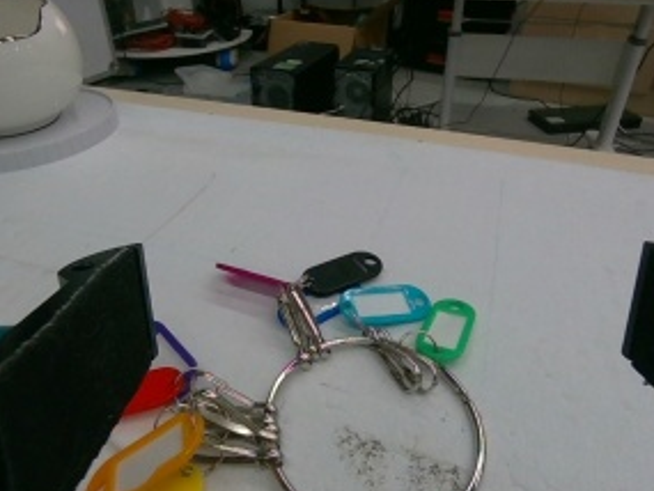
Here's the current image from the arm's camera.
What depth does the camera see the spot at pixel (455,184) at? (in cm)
35.5 cm

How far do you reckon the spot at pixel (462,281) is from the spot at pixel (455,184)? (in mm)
109 mm

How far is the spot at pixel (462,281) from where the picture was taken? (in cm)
26.8 cm

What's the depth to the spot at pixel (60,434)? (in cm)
6.5 cm

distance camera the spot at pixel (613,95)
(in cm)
167.7 cm

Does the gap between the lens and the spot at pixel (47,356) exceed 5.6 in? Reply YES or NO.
NO

